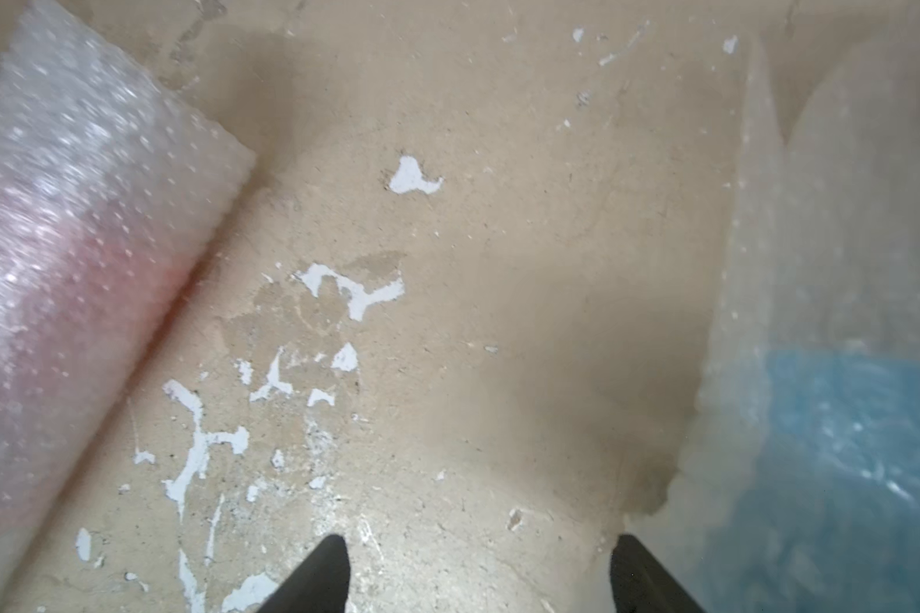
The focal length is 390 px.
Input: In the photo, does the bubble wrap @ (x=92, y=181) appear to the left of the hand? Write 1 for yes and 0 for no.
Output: 1
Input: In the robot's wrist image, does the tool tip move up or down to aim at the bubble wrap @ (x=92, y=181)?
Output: The answer is up.
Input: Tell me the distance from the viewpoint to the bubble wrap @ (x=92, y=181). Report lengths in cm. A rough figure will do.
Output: 18 cm from the camera.
